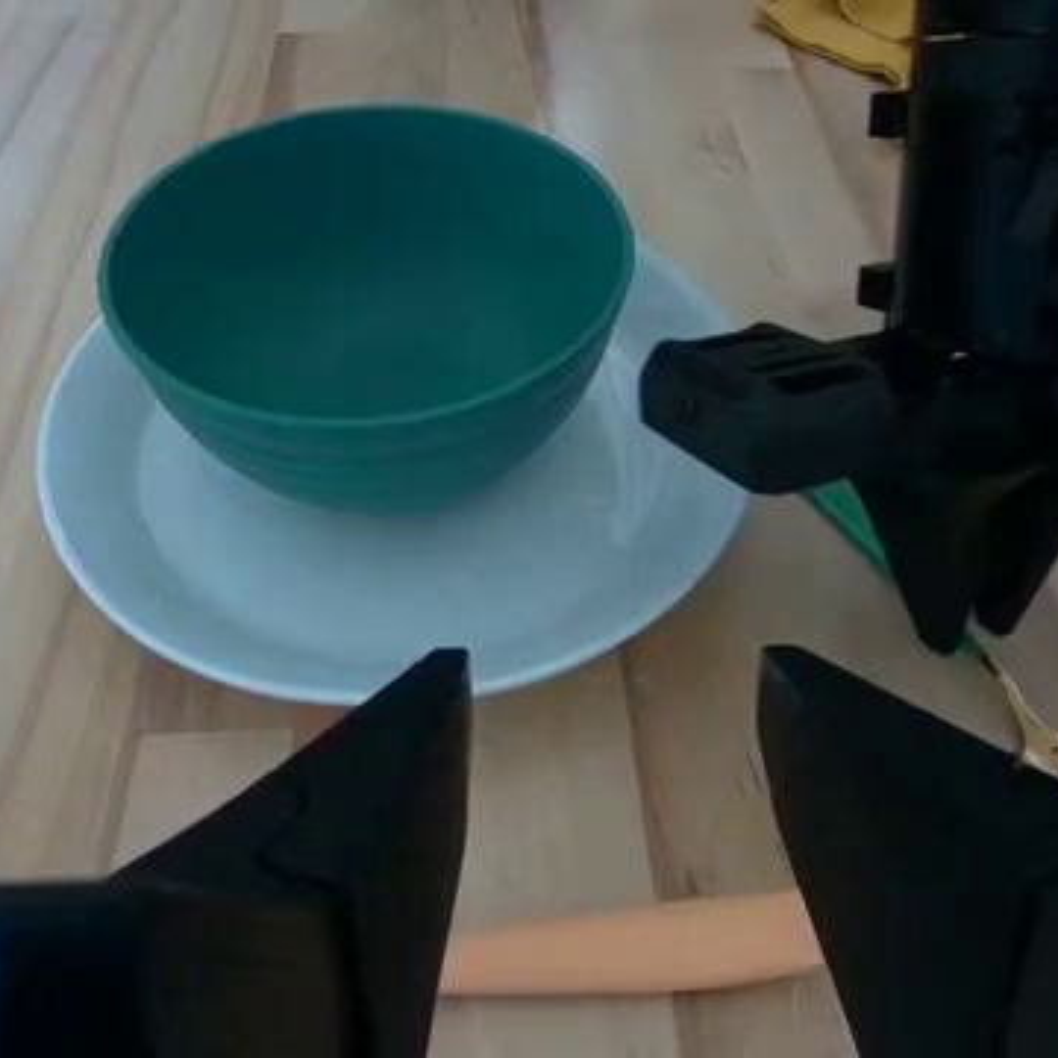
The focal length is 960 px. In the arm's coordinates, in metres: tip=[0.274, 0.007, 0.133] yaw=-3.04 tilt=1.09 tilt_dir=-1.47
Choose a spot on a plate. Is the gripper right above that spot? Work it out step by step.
Plate: at (286, 598)
Going straight down, the gripper lands at: (582, 1043)
Error right in the image ≈ -0.085 m
Error up in the image ≈ 0.116 m
Image right, in the arm's axes = (cos(yaw), sin(yaw)) = (cos(-3.04), sin(-3.04)) = (-0.995, -0.101)
Image up, in the arm's axes = (-sin(yaw), cos(yaw)) = (0.101, -0.995)
Move = error right * image right + error up * image up = -0.085 * (-0.995, -0.101) + 0.116 * (0.101, -0.995) = (0.096, -0.107) m
New position = tip + move = (0.274, 0.007) + (0.096, -0.107) = (0.370, -0.100) m
Distance to move = sqrt(0.096^2 + (-0.107)^2) = 0.144 m
Lined up (within 0.02 m)? 0.144 >= 0.02, so no
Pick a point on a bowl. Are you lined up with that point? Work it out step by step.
Bowl: at (371, 260)
Going straight down, the gripper lands at: (582, 1043)
Error right in the image ≈ -0.068 m
Error up in the image ≈ 0.231 m
Image right, in the arm's axes = (cos(yaw), sin(yaw)) = (cos(-3.04), sin(-3.04)) = (-0.995, -0.101)
Image up, in the arm's axes = (-sin(yaw), cos(yaw)) = (0.101, -0.995)
Move = error right * image right + error up * image up = -0.068 * (-0.995, -0.101) + 0.231 * (0.101, -0.995) = (0.091, -0.223) m
New position = tip + move = (0.274, 0.007) + (0.091, -0.223) = (0.365, -0.216) m
Distance to move = sqrt(0.091^2 + (-0.223)^2) = 0.241 m
Lined up (within 0.02 m)? 0.241 >= 0.02, so no
